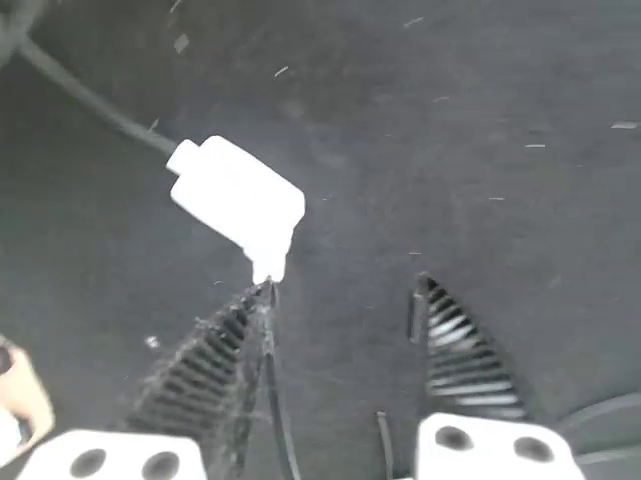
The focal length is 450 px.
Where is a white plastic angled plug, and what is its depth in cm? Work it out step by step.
Location: (225, 187)
Edges: (213, 228), (273, 171)
Size in the image = √((273 − 213)² + (228 − 171)²) = 83 px
Actual size ≈ 3.6 cm
Distance from the camera = focal length × actual size / size in the image = 450 × 3.6 / 83 = 19.5 cm
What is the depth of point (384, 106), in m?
0.19
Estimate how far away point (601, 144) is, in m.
0.20
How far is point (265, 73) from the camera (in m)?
0.19
